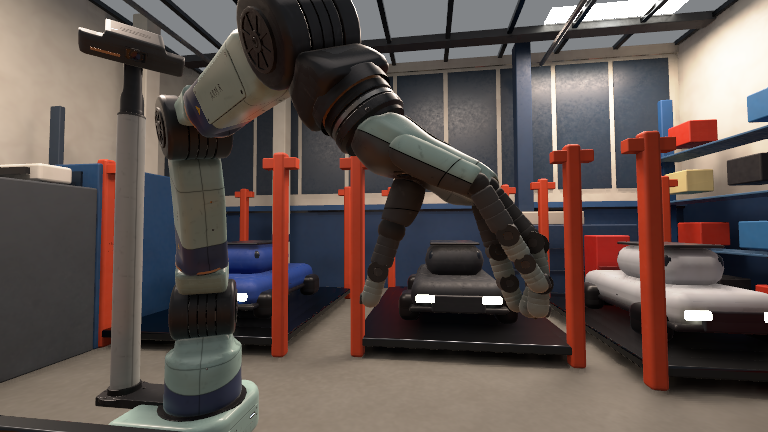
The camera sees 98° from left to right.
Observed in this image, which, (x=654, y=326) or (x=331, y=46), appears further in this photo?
(x=654, y=326)

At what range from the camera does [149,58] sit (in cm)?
71.3

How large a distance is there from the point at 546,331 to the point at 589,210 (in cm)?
379.1

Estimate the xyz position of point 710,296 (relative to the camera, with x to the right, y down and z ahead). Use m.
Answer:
(2.633, 0.649, 2.694)

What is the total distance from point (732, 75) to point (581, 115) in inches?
75.48

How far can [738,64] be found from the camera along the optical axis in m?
4.730

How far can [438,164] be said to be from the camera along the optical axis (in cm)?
21.0

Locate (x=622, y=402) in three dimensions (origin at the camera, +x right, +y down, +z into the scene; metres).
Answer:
(1.568, 1.226, 2.196)

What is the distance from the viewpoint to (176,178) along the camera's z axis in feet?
1.817

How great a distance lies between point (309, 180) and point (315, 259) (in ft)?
5.231

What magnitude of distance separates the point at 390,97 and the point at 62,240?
390.3cm

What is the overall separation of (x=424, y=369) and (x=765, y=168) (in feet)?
14.409

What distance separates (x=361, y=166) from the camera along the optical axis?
303.2cm

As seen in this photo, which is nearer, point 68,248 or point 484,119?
point 68,248

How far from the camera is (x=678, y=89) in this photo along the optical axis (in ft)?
19.270

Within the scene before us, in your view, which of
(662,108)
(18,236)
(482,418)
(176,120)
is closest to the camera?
(176,120)

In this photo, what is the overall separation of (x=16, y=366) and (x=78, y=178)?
1.675m

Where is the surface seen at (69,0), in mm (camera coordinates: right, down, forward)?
(-4163, -2853, 4423)

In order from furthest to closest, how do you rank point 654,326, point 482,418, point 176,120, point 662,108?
1. point 662,108
2. point 654,326
3. point 482,418
4. point 176,120

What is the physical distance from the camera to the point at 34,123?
4019 mm

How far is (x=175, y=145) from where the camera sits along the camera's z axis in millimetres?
507

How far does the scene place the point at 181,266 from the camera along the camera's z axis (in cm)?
61.7

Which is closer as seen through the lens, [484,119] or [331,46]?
[331,46]
